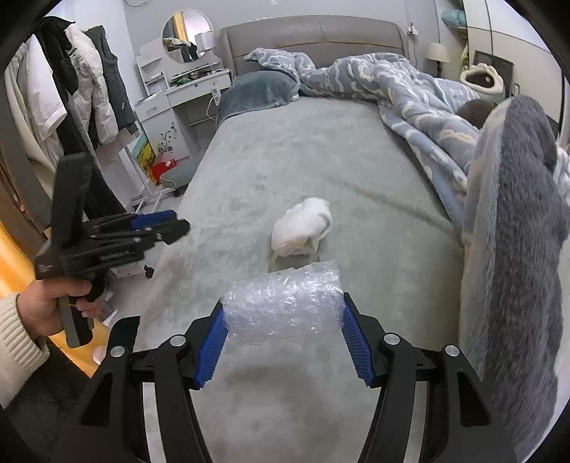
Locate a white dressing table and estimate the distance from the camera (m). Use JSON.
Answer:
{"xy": [185, 93], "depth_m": 1.202}

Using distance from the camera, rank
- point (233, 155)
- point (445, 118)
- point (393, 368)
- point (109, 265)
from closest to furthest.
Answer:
point (393, 368) < point (109, 265) < point (445, 118) < point (233, 155)

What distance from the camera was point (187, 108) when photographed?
146.5 centimetres

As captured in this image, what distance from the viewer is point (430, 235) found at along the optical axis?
0.236 metres

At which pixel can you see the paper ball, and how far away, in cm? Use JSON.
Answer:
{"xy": [303, 228], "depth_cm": 22.5}

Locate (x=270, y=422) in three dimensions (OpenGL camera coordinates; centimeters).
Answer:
(-1.2, -15.1, -13.3)

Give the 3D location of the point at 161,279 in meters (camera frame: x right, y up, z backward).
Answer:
(-0.174, -0.056, -0.271)

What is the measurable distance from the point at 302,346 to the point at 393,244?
15.7 centimetres

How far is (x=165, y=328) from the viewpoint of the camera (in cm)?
21.2

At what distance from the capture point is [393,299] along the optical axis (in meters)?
0.193

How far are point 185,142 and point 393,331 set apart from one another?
181.5 cm

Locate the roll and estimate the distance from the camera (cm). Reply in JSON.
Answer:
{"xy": [284, 304], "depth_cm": 10.2}

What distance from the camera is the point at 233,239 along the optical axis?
29.1 centimetres

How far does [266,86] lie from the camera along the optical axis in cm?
85.0

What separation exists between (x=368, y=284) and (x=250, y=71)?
1.620m

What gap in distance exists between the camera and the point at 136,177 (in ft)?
3.916

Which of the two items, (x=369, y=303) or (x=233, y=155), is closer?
(x=369, y=303)

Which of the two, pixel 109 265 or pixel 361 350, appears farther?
pixel 109 265

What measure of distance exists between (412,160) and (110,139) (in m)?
1.251

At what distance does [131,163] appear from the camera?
3.649ft
